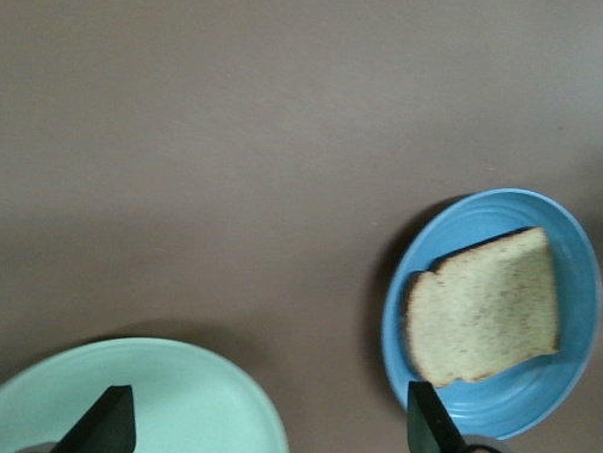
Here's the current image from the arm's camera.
Question: how much sideways and how much vertical for the gripper to target the blue plate near (x=502, y=405)
Report lengths in centimeters. Round it. Use a full sentence.
Answer: The alignment correction needed for the blue plate near (x=502, y=405) in the tool frame is 17 centimetres to the right and 11 centimetres down.

Question: How far ahead of the fingertips, along the approach axis, is the blue plate near (x=502, y=405) in centimeters? Round it. Use a full sentence.
Answer: Ignoring sideways offset, the blue plate near (x=502, y=405) is ahead of the fingertips along the tool axis by 20 centimetres.

Question: How far away is the slice from the hand's fingertips in centimeters? Round it. Use a full sentence.
Answer: Right now, the slice is 24 centimetres from the gripper tips.

Question: what correction lines the end effector up with the green plate near (x=212, y=444)? horizontal and vertical
Report lengths in centimeters. Round it. Use a full sentence.
Answer: Relative to where the gripper currently aims, the green plate near (x=212, y=444) lies 5 centimetres to the left and 10 centimetres down.

Question: The green plate near (x=212, y=444) — how far ahead of the fingertips along the approach axis in centimeters? Round it. Use a full sentence.
Answer: In the pointing direction, the distance still to close between the jaws and the green plate near (x=212, y=444) is 14 centimetres.

